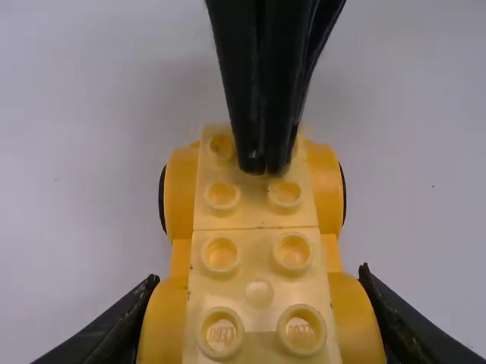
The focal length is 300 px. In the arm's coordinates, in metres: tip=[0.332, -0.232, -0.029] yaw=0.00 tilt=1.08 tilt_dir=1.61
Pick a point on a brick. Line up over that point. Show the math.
Brick: pixel (254, 210)
Spot straight below the gripper: (251, 292)
Offset right in the image ≈ 0.003 m
Offset up in the image ≈ 0.012 m
Image right, in the arm's axes = (cos(yaw), sin(yaw)) = (cos(0.00), sin(0.00)) = (1.000, 0.000)
Image up, in the arm's axes = (-sin(yaw), cos(yaw)) = (0.000, 1.000)
Move = offset right * image right + offset up * image up = 0.003 * (1.000, 0.000) + 0.012 * (0.000, 1.000) = (0.003, 0.012) m
Goal = tip + move = (0.332, -0.232) + (0.003, 0.012) = (0.335, -0.220) m
Distance to move = sqrt(0.003^2 + 0.012^2) = 0.012 m
Lined up already (within 0.02 m)? 0.012 < 0.02, so yes
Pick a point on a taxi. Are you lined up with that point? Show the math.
Taxi: pixel (181, 190)
Spot straight below the gripper: (251, 292)
Offset right in the image ≈ -0.020 m
Offset up in the image ≈ 0.024 m
Image right, in the arm's axes = (cos(yaw), sin(yaw)) = (cos(0.00), sin(0.00)) = (1.000, 0.000)
Image up, in the arm's axes = (-sin(yaw), cos(yaw)) = (0.000, 1.000)
Move = offset right * image right + offset up * image up = -0.020 * (1.000, 0.000) + 0.024 * (0.000, 1.000) = (-0.020, 0.024) m
Goal = tip + move = (0.332, -0.232) + (-0.020, 0.024) = (0.312, -0.208) m
Distance to move = sqrt((-0.020)^2 + 0.024^2) = 0.031 m
Lined up (within 0.02 m)? 0.031 >= 0.02, so no
